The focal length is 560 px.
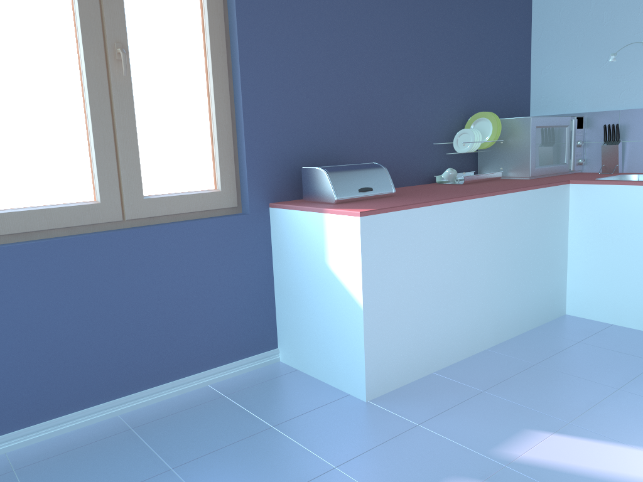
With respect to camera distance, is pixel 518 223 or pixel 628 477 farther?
pixel 518 223

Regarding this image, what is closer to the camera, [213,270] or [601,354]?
[213,270]

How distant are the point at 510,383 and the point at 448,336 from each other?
0.33 metres

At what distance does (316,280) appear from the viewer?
7.61ft

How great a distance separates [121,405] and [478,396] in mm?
1398

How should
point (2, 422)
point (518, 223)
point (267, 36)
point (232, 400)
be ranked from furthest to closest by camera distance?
point (518, 223), point (267, 36), point (232, 400), point (2, 422)

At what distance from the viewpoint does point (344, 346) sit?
88.0 inches

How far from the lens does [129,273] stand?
2143 millimetres

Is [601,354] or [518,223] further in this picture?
[518,223]

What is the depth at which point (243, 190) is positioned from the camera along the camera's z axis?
97.0 inches

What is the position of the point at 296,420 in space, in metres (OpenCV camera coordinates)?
(-0.09, 0.66, 2.06)

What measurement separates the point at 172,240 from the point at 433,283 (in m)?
1.10

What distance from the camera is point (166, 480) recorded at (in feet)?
5.65

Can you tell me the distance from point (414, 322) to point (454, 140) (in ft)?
4.26

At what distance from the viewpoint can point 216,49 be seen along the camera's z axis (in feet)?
7.61

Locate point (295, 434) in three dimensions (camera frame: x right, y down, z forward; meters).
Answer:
(-0.09, 0.68, 1.96)

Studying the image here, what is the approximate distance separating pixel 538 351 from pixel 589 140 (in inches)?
62.0

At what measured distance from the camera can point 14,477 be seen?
1774 millimetres

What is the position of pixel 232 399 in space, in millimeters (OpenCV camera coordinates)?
(-363, 643, 2257)

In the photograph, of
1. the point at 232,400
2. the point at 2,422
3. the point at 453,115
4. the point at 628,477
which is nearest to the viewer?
the point at 628,477

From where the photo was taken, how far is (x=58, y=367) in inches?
79.3

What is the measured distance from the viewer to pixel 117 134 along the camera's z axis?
6.90 feet

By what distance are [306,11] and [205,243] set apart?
115cm
